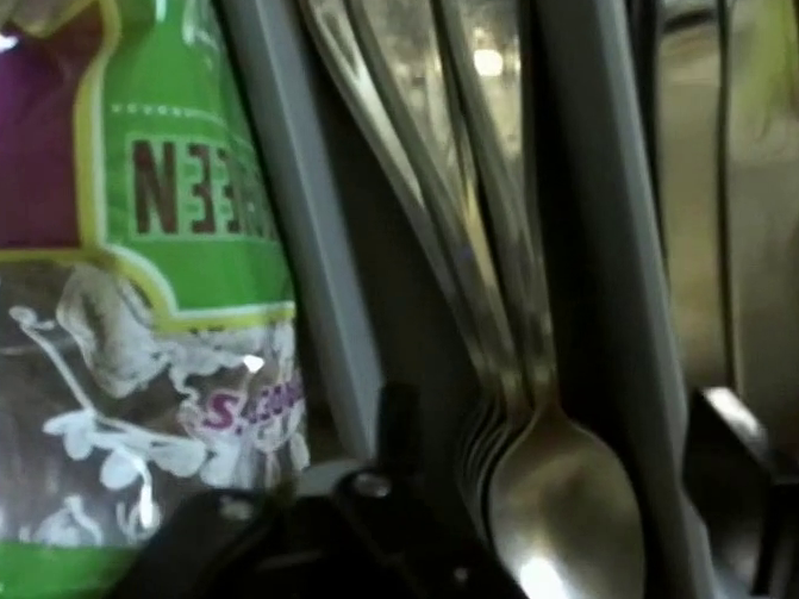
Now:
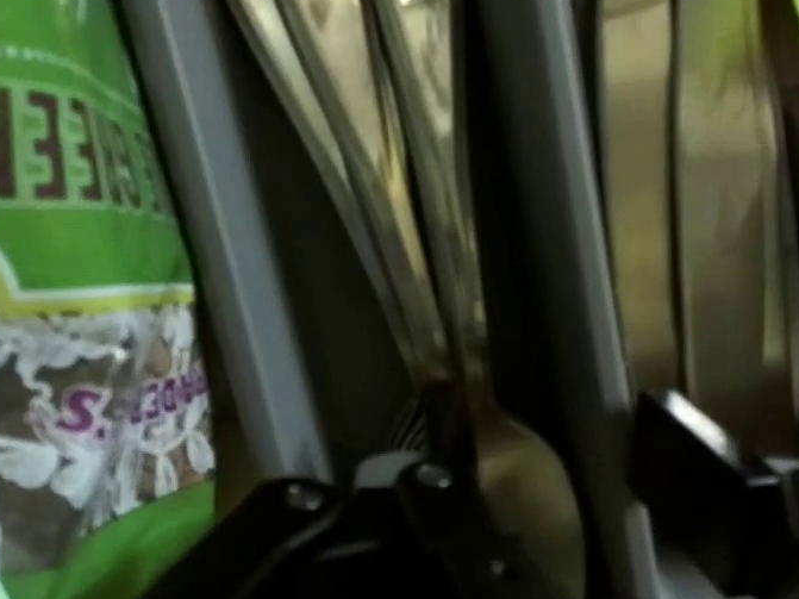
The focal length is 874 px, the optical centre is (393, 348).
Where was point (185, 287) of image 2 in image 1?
[289, 305]
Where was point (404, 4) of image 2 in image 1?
[478, 51]
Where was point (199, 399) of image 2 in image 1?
[298, 404]
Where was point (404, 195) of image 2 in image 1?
[477, 220]
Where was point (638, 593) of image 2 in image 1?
[695, 584]
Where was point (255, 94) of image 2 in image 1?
[340, 131]
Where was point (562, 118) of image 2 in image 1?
[625, 154]
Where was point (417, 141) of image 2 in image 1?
[489, 171]
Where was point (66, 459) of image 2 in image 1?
[211, 452]
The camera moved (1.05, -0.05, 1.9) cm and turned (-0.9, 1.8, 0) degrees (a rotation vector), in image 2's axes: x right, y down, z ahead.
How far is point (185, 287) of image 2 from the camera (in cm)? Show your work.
Same point in image 1: (289, 305)
Lens distortion: small
Corrected for the turn = (289, 305) rotated by (0.9, -1.8, 0) degrees = (261, 291)
Parallax in x = 261 - 185 = 76 px
Pixels from centre = 261 - 393 = -132 px
Depth = (focal length * move right - pixels from centre * move ahead) / parallax = (874 * 1.05 - (-132) * 1.9) / 76 = (917.7 - (-250.8)) / 76 = 1168.5 / 76 = 15.4 cm
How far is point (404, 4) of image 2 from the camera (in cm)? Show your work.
Same point in image 1: (478, 51)
Lens distortion: small
Corrected for the turn = (478, 51) rotated by (0.9, -1.8, 0) degrees = (451, 36)
Parallax in x = 451 - 404 = 47 px
Pixels from centre = 451 - 393 = 58 px
Depth = (focal length * move right - pixels from centre * move ahead) / parallax = (874 * 1.05 - 58 * 1.9) / 47 = (917.7 - 110.2) / 47 = 807.5 / 47 = 17.2 cm
